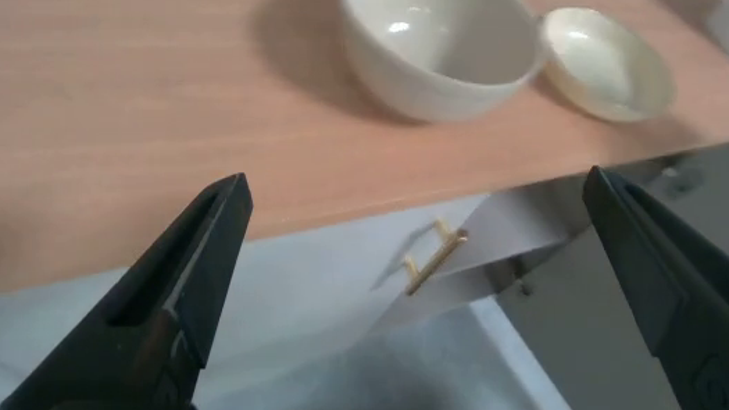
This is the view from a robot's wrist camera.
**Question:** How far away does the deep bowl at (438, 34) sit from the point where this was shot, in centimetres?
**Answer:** 32.3

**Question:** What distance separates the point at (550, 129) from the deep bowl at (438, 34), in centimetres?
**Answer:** 10.6

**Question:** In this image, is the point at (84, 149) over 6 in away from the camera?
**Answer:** yes

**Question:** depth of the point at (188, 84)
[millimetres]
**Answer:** 244

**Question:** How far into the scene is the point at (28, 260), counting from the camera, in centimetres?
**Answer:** 17.5

